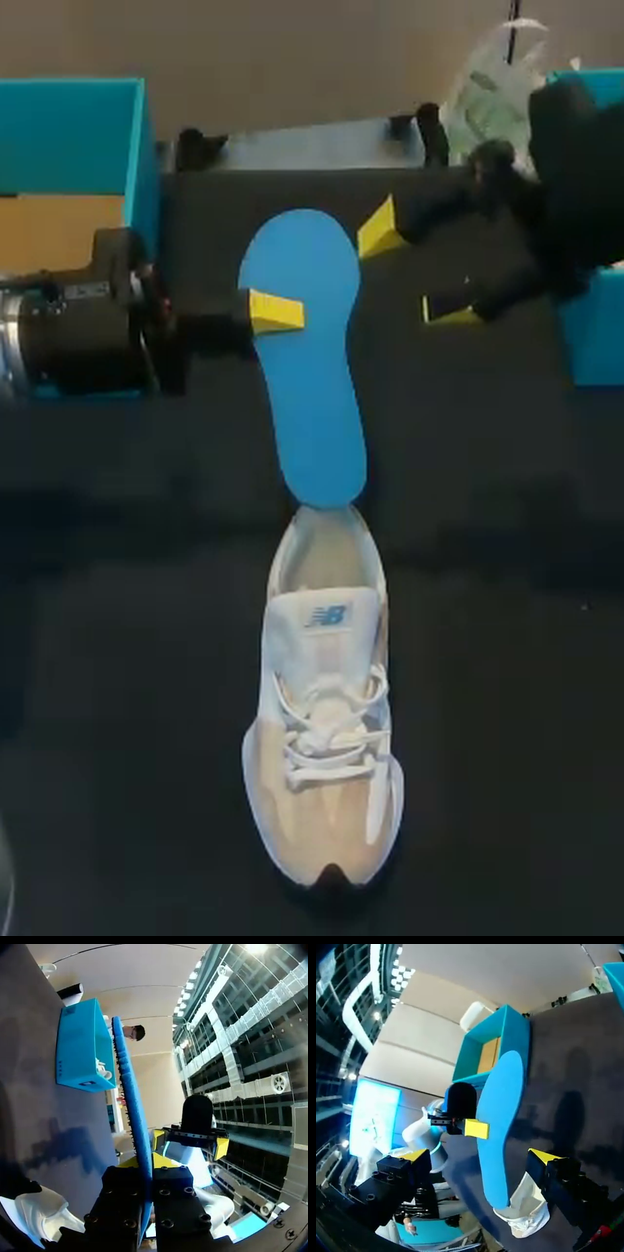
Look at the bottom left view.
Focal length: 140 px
Compare the depth of point [133, 1004] and point [228, 1184]. Which is farther?
point [228, 1184]
Let me know the depth of point [108, 1027]. A rough figure will do.
1.5 meters
What's the z-distance of point [53, 1145] from the camera? A rough figure will do.
0.3 meters
Distance of point [203, 1165] from the lens? A rough figure will do.
1.7 meters
Nearer to camera: point [67, 1081], or point [220, 1070]?
point [67, 1081]
Please give distance of point [228, 1184] from point [108, 1027]. A rough figure will do.
7.0 meters
